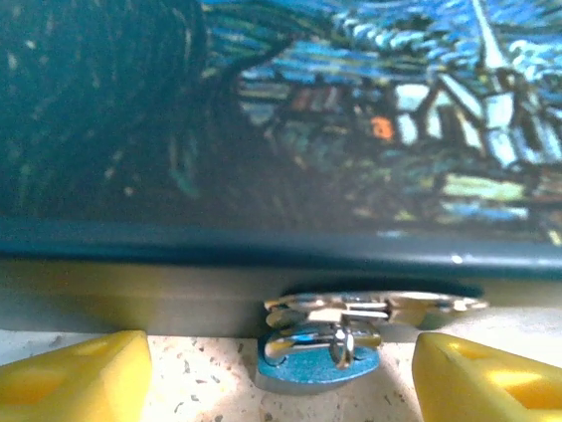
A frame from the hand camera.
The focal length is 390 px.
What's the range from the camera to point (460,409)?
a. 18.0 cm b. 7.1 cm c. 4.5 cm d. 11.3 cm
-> b. 7.1 cm
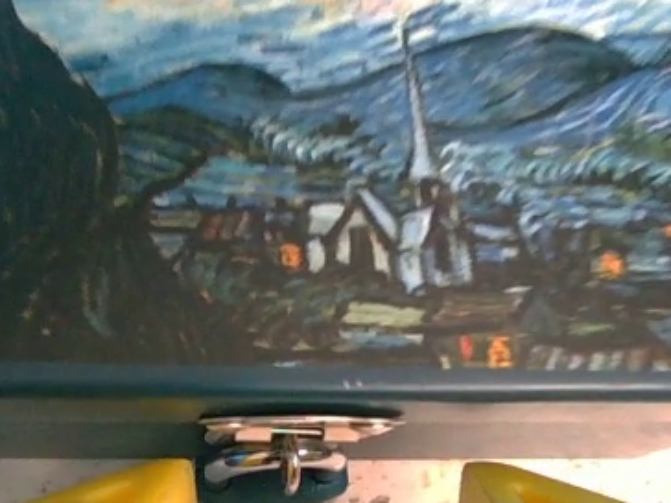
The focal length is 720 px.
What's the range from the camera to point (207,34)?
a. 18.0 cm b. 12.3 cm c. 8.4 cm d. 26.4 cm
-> c. 8.4 cm
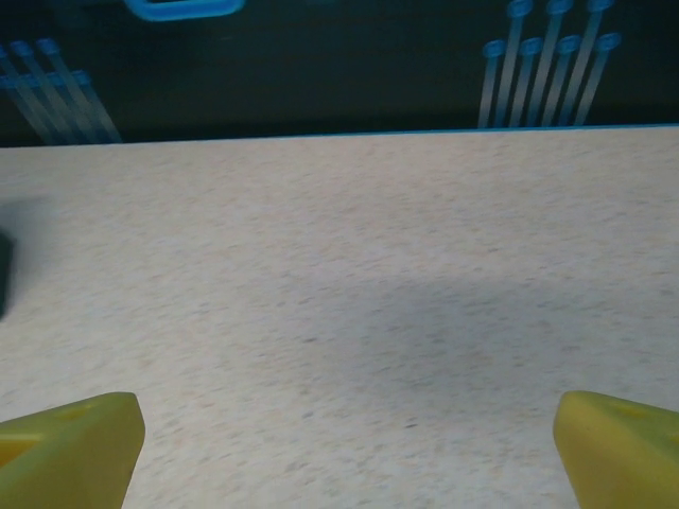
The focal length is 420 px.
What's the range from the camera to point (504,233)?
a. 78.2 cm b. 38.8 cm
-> b. 38.8 cm
